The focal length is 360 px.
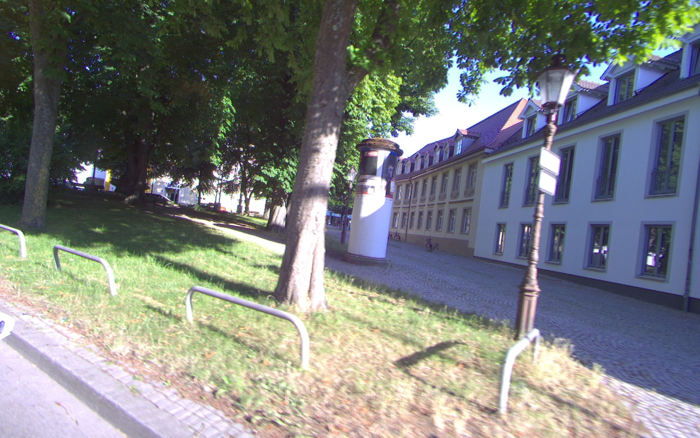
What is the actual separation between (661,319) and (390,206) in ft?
26.8

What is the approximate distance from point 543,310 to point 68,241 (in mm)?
11036

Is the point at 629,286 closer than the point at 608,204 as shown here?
Yes

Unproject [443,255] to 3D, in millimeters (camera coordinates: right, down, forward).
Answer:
(6466, 1788, 25356)

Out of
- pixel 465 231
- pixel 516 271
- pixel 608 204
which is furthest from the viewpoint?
pixel 465 231

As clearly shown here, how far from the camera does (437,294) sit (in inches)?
340

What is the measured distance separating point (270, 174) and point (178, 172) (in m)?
31.0

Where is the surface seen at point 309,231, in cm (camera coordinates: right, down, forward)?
(-54, 3, 464)

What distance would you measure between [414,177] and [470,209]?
46.1 ft

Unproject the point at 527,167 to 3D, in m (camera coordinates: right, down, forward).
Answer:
(10.19, -3.41, 20.86)

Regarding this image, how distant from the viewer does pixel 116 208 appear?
1714cm

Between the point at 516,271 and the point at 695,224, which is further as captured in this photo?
the point at 516,271

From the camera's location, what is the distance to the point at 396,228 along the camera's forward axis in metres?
44.9

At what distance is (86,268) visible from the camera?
5.94m

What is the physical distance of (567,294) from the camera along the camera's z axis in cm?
1236

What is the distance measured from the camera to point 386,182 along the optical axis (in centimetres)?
1215

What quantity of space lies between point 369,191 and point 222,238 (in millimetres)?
5038

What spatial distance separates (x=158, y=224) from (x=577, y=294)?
1547 cm

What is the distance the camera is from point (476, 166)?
90.8 ft

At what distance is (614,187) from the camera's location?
15.0m

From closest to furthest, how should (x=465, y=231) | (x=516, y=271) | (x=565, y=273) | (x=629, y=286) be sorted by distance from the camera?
1. (x=629, y=286)
2. (x=565, y=273)
3. (x=516, y=271)
4. (x=465, y=231)

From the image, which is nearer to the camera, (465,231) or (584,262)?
(584,262)

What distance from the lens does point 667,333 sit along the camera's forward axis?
8.06 m
